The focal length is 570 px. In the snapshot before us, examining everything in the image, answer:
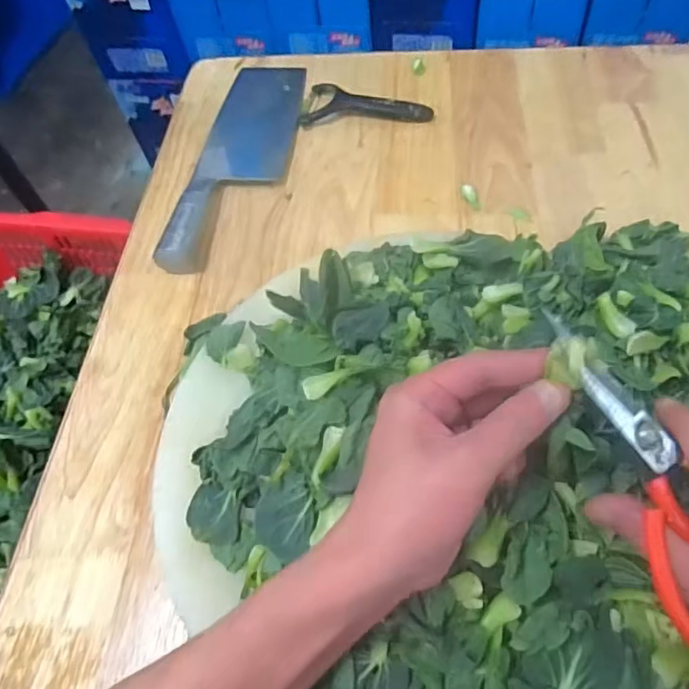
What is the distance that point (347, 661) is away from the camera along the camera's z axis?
0.30m

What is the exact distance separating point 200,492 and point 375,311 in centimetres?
16.5

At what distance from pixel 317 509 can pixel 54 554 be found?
0.20 metres

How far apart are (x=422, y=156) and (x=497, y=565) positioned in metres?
0.43

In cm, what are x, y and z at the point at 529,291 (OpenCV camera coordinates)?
(13.2, -3.7, 39.1)

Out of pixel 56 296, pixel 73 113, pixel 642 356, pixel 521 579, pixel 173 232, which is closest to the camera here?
pixel 521 579

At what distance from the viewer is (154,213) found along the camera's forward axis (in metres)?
0.58

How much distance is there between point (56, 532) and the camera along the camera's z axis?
1.373 ft

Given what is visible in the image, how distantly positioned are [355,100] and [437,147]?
0.10m

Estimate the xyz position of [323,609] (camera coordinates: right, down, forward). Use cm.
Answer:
(-0.8, 12.2, 26.1)

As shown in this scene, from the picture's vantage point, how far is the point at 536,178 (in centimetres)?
55.4

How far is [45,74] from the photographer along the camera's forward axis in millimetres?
2100

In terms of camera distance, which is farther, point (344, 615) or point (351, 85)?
point (351, 85)

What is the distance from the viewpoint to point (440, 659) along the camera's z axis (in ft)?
0.96

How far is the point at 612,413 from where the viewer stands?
0.850 feet

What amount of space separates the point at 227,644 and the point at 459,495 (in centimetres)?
12.8

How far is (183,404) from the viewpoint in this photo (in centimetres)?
41.4

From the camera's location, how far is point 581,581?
0.30m

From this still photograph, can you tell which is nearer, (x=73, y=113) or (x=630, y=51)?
(x=630, y=51)

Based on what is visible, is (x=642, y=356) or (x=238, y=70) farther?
(x=238, y=70)

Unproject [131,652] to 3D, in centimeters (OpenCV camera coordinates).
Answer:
(-13.2, 19.5, 36.8)

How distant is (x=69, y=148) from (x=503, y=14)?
138.7 centimetres

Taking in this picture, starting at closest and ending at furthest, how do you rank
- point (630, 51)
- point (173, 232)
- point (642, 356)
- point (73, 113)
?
point (642, 356), point (173, 232), point (630, 51), point (73, 113)
